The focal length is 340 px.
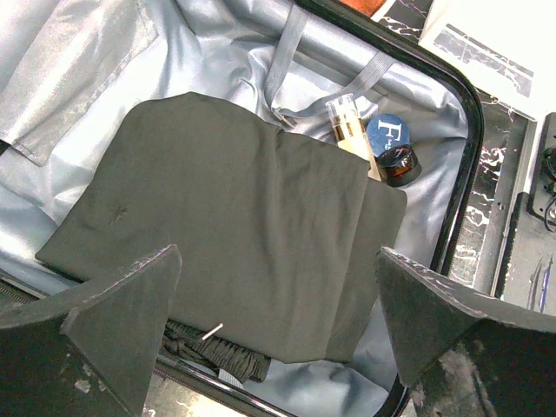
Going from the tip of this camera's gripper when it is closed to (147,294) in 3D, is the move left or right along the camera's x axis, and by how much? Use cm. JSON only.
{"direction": "left", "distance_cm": 4.4}

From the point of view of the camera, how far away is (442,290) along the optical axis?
94mm

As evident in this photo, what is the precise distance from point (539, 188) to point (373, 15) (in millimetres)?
359

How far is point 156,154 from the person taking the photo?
354 millimetres

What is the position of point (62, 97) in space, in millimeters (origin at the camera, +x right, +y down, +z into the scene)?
(-203, -107, 314)

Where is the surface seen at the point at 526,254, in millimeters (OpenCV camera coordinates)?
(357, 62, 482)

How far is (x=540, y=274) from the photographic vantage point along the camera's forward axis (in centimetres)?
47.7

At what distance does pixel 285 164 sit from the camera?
388 millimetres

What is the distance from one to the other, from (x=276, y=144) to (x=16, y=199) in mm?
263

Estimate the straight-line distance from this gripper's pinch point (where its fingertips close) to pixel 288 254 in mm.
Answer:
195

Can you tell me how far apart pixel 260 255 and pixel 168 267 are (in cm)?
20.2

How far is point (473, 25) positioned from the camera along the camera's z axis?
1.562 feet

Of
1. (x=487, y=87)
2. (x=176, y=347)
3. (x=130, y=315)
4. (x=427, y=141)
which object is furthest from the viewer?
(x=487, y=87)

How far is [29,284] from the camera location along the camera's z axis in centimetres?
25.4

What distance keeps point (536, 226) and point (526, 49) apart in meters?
0.257

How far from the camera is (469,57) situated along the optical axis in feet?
1.681

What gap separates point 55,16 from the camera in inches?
12.31

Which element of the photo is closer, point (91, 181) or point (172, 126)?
point (91, 181)

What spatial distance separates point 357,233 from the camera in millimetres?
366

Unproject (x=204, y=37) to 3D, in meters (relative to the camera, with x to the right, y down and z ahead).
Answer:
(-0.103, -0.239, 0.462)

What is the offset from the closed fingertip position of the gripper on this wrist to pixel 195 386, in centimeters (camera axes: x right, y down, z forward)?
(-6.1, 11.1, 10.2)

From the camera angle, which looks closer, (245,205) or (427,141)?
(245,205)

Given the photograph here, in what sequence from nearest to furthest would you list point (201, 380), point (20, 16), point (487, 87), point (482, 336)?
point (482, 336) < point (201, 380) < point (20, 16) < point (487, 87)

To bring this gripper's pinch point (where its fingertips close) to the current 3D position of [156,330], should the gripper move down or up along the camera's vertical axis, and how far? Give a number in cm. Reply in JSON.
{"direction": "down", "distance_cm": 2.5}

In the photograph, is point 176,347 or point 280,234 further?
point 280,234

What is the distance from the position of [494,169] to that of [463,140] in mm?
175

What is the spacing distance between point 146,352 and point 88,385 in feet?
0.116
